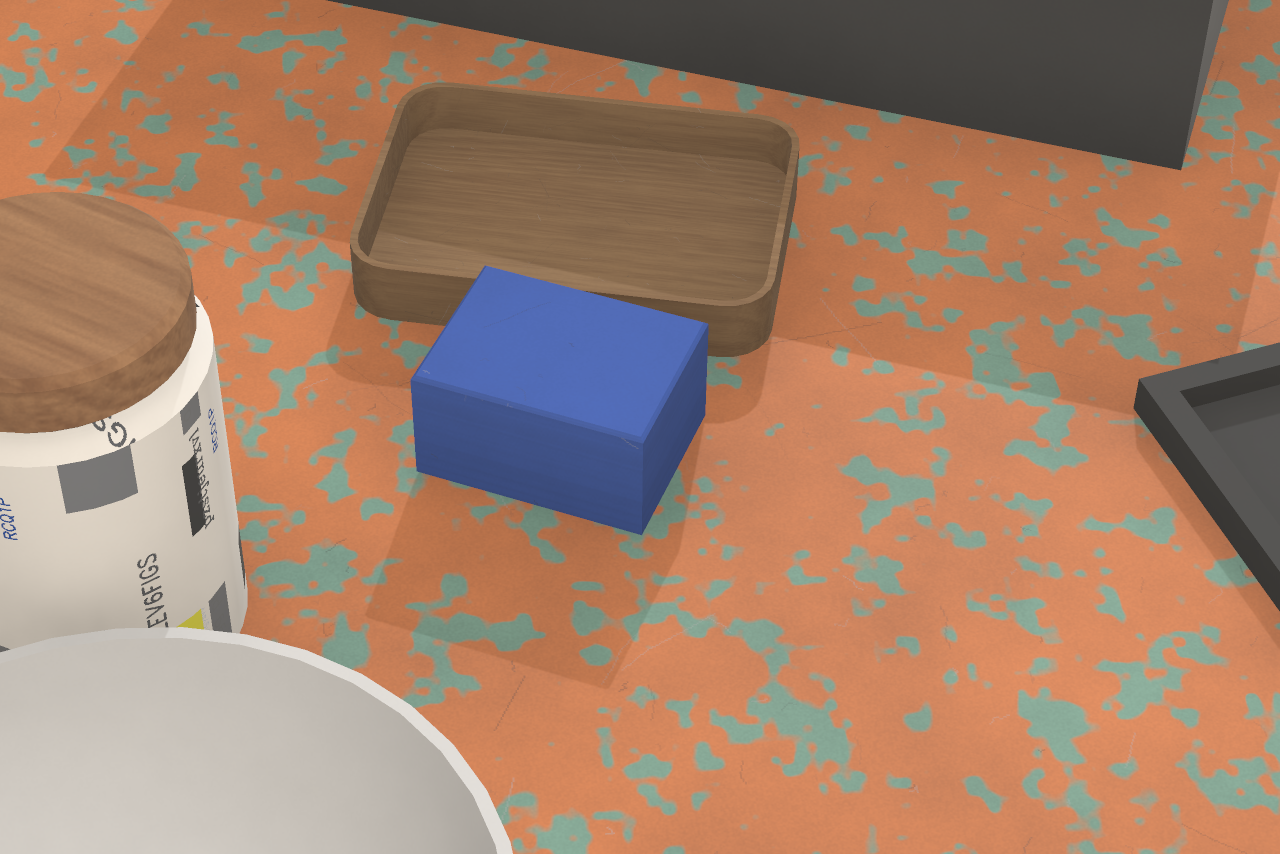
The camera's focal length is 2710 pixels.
the block @ (560, 398) range from camera:
64 cm
the tray @ (579, 206) vs the spot at pixel (644, 815) nearer:
The spot at pixel (644, 815)
line length the block @ (560, 398) to the spot at pixel (644, 815):
10 cm
